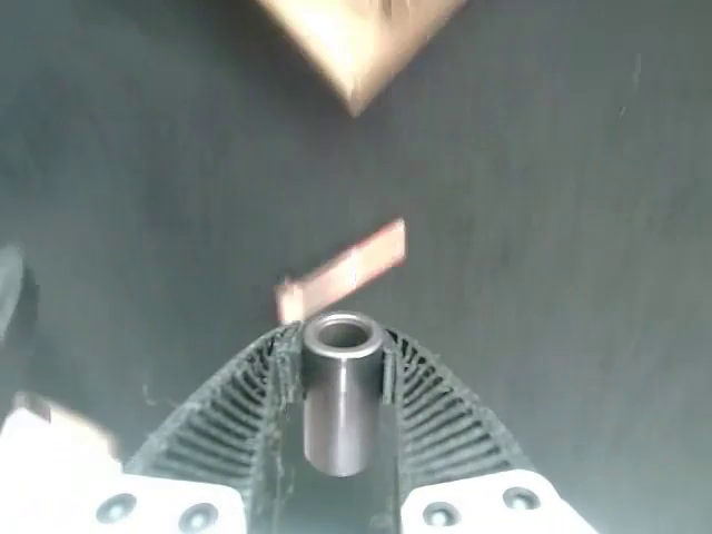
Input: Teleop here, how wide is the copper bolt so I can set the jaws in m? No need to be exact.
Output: 0.02 m
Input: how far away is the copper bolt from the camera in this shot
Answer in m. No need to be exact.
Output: 0.28 m
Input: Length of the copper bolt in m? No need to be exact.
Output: 0.08 m
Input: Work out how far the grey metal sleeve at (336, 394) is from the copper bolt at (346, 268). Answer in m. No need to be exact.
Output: 0.17 m
